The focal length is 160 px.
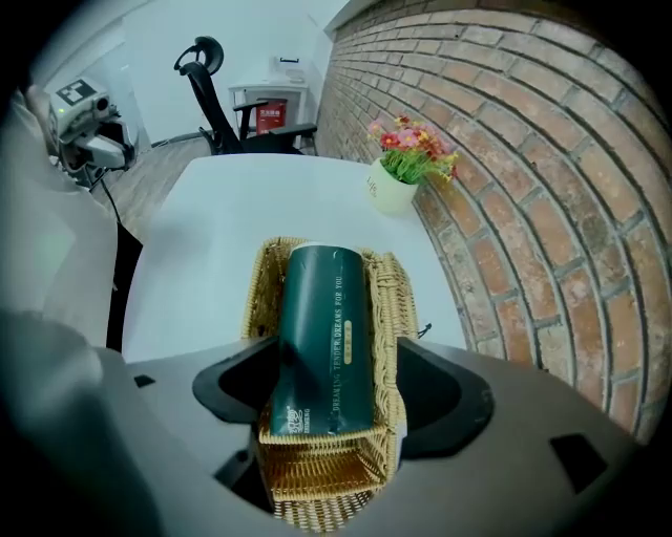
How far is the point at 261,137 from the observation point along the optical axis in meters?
0.810

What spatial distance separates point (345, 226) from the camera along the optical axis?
0.298 metres

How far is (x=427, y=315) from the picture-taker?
0.850 feet

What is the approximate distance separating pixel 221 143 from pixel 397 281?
977mm

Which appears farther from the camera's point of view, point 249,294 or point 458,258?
point 458,258

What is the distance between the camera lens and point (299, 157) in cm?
37.2

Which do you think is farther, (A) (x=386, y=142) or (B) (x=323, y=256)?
(A) (x=386, y=142)

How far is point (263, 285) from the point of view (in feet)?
0.449

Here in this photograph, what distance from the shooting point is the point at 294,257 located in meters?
0.148

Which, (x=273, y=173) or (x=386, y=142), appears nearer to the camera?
(x=386, y=142)

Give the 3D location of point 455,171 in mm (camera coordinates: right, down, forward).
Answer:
(208, -168, 219)

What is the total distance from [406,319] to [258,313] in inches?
5.52

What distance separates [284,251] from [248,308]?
6.5 cm

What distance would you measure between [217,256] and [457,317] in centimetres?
45.3

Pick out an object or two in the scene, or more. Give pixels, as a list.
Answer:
- wicker basket (315,478)

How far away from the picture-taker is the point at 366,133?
57.5cm

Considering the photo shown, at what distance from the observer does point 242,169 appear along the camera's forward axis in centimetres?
31.1

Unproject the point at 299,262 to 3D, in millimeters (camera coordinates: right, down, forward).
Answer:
(-34, -3, 141)
